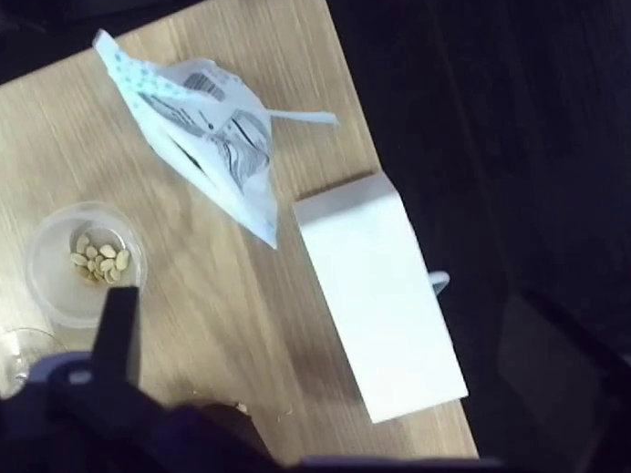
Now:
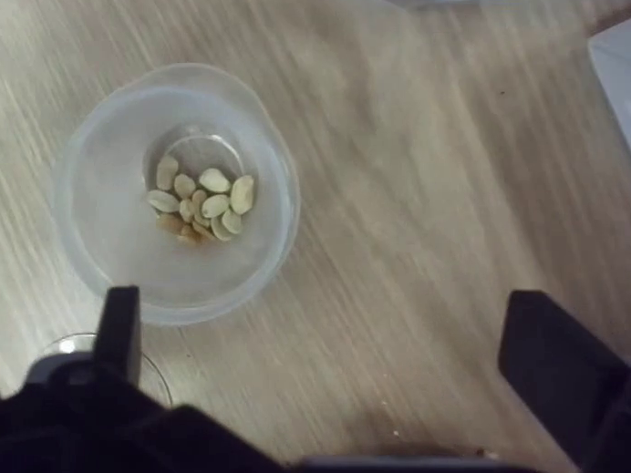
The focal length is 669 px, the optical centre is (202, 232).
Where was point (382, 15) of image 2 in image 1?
hidden
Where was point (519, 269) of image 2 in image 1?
[259, 309]
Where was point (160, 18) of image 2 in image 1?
[85, 164]
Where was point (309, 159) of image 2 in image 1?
[159, 244]
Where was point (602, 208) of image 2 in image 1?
[299, 282]
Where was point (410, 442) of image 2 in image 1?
[203, 398]
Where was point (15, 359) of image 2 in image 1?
out of view
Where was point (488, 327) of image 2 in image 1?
[244, 338]
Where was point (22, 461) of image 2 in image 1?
on the gripper
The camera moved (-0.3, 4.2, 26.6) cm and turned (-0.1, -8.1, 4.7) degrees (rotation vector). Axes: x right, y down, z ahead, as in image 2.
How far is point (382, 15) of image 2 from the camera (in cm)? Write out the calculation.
Same point in image 1: hidden, so can't triangulate
Depth ≈ 27.8 cm
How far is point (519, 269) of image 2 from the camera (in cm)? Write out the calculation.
Same point in image 1: (259, 309)
Lens distortion: small
Without the rotation = (259, 309) rotated by (0.1, 8.1, -4.7) degrees = (362, 301)
Disparity in x = 362 - 519 = -157 px
Pixels from centre = 362 - 202 = 160 px
Depth = (focal length · move right - pixels from centre · move ahead) / disparity = (669 · (-0.3) - 160 · 26.6) / (-157) = (-200.7 - 4256) / (-157) = -4456.7 / (-157) = 28.4 cm
